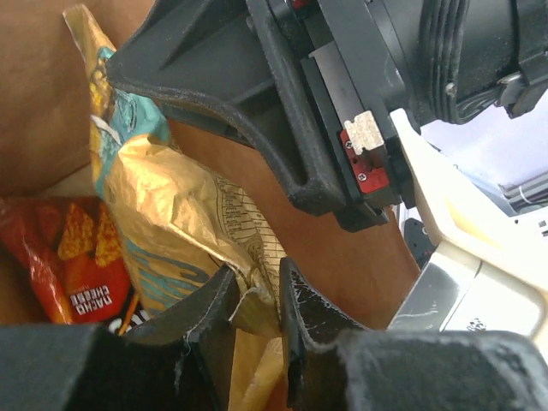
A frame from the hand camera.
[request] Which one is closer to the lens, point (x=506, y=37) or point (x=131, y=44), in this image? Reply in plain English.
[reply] Point (x=506, y=37) is closer to the camera.
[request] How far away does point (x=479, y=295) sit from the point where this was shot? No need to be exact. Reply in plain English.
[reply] 8 centimeters.
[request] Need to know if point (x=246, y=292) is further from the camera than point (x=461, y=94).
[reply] yes
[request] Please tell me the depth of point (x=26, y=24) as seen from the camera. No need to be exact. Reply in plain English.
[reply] Maybe 17 centimeters.
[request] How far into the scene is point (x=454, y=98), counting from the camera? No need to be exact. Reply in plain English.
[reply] Somewhere near 10 centimeters.
